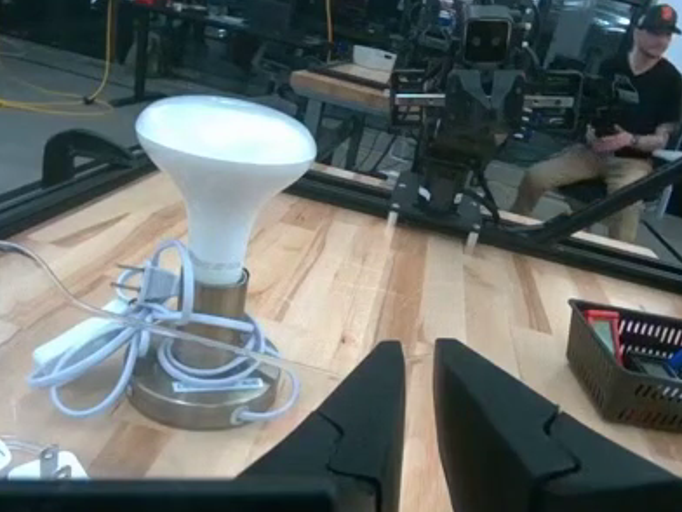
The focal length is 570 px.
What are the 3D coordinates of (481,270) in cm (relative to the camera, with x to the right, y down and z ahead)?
(17.0, 1.8, 67.4)

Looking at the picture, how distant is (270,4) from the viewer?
4247 mm

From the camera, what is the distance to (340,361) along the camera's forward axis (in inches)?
17.38

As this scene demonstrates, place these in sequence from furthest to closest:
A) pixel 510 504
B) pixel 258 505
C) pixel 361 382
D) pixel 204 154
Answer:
pixel 204 154 > pixel 361 382 > pixel 510 504 > pixel 258 505

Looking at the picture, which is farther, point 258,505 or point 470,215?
point 470,215

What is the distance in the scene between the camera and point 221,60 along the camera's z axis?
15.162 ft

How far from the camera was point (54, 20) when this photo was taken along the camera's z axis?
4.912 meters

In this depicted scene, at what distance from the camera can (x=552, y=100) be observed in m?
0.550

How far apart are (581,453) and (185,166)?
0.250m

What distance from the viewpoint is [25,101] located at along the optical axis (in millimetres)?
4373

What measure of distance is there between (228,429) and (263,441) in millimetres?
23

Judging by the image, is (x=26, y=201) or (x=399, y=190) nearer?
(x=26, y=201)

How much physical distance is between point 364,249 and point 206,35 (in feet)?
14.578

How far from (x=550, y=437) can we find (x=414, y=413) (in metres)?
0.347

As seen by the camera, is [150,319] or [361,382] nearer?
[361,382]

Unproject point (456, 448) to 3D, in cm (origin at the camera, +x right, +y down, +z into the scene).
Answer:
(1.8, 3.0, 8.5)

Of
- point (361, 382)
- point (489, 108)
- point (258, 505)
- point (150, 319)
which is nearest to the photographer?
point (258, 505)

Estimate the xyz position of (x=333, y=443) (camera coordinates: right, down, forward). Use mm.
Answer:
(-1, 22, 65)

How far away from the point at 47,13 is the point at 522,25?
5.417 metres

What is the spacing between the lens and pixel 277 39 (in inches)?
167.47

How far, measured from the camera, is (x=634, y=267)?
762mm

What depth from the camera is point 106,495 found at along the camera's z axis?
0.115 ft

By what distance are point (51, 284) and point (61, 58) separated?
5.508 m
